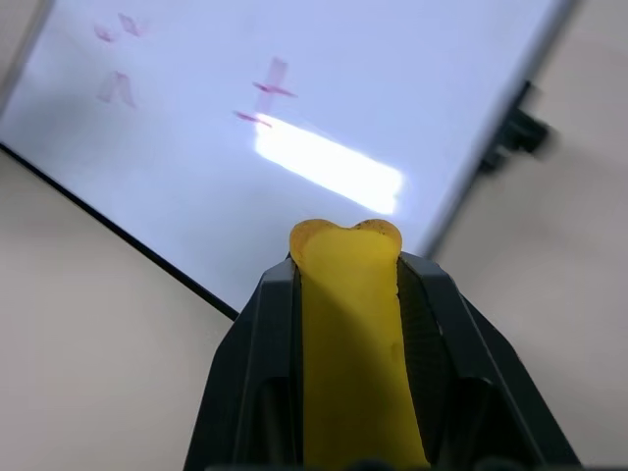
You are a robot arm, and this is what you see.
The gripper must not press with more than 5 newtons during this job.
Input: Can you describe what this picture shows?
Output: A dark gripper with a long yellow piece in the middle points toward a tilted whiteboard that has faint reddish marks and a bright glare on it.
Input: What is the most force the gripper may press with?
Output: The gripper may press with at most 5 newtons.
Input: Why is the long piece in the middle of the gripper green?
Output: The long piece in the middle of the gripper is yellow, not green.
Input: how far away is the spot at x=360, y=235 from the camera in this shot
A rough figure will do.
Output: It's roughly 4 inches from the lens.
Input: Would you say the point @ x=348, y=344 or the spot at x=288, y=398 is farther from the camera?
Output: My answer is the point @ x=348, y=344.
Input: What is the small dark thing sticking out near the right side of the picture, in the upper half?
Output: A black knob
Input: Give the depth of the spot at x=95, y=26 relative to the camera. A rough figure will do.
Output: I'd say 9 inches.
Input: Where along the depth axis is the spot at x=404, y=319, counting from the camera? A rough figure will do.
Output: Estimated at 4 inches.
